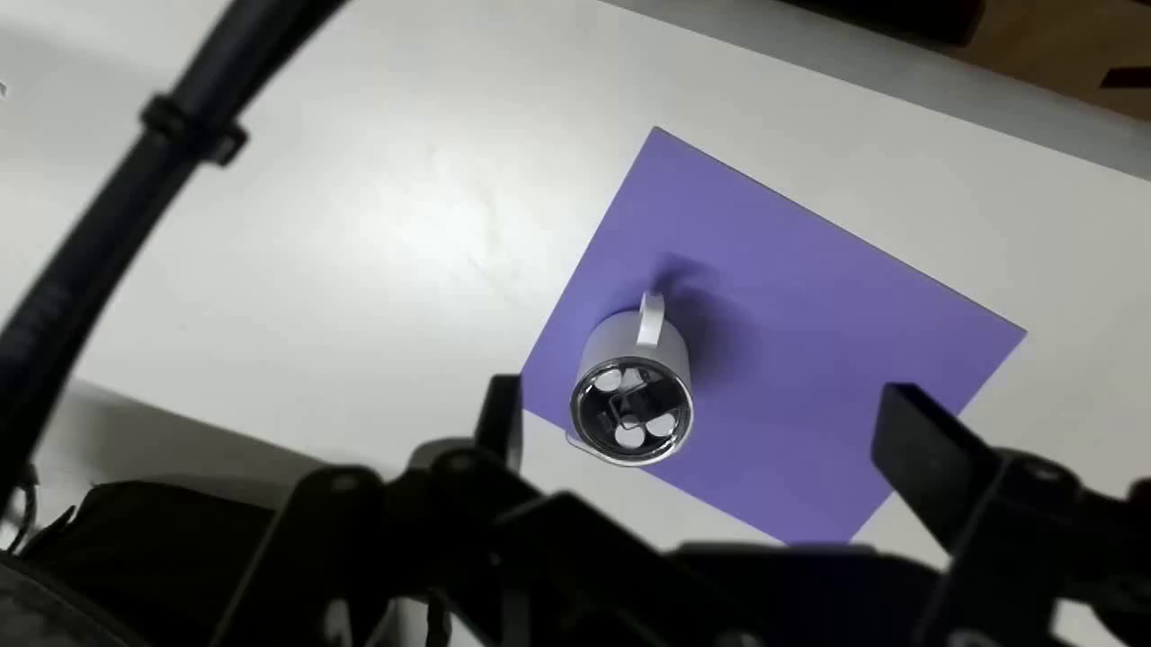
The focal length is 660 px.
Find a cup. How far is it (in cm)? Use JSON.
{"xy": [633, 410], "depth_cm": 46.1}
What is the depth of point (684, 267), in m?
0.517
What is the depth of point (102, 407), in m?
0.627
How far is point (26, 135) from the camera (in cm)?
53.2
